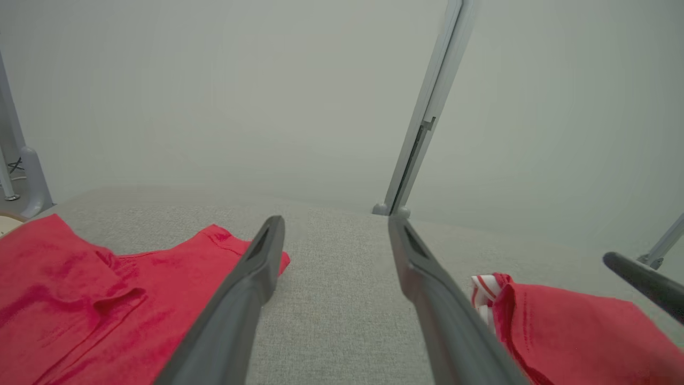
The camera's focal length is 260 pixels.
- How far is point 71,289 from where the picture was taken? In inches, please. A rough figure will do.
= 7
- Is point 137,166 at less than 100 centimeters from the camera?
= Yes.
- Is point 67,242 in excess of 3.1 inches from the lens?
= Yes.
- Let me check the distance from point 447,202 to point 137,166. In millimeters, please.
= 844
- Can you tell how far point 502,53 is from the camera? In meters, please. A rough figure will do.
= 0.59
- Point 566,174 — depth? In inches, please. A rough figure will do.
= 29
